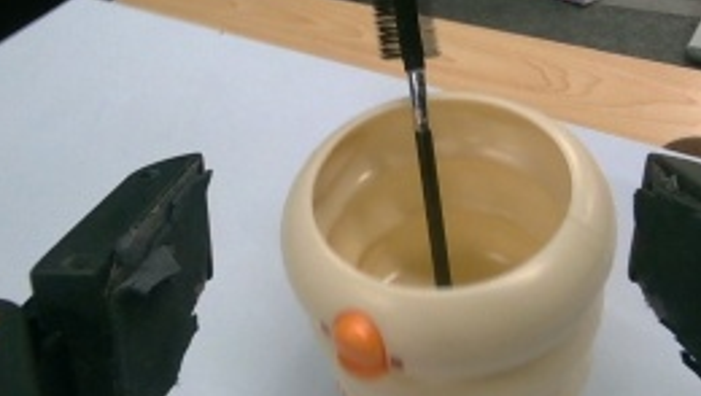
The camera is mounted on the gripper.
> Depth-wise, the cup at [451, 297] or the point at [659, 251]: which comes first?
The point at [659, 251].
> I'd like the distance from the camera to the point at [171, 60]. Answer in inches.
Estimated at 17.4 in.
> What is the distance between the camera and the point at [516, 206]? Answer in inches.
The point at [516, 206] sits about 9.0 in away.
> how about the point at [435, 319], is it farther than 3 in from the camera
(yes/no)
yes
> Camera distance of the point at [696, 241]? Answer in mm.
78 mm from the camera.
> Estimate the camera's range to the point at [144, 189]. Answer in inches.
I'd estimate 3.4 in.
